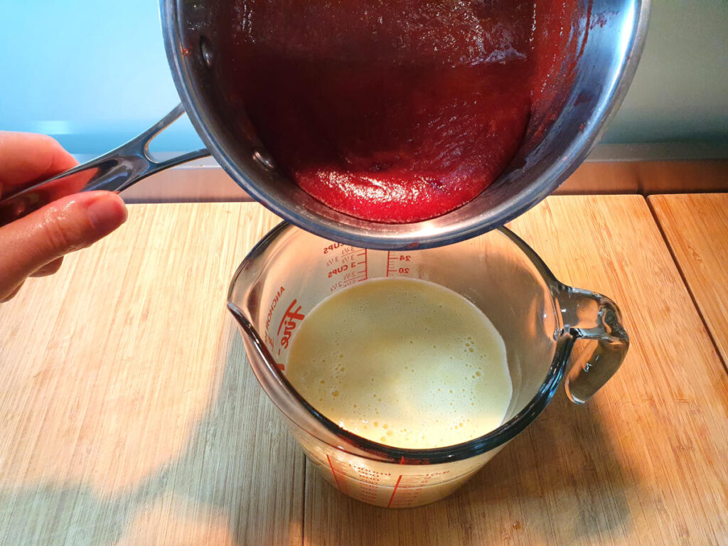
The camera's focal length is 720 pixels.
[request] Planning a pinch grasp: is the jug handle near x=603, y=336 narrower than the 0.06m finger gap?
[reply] Yes.
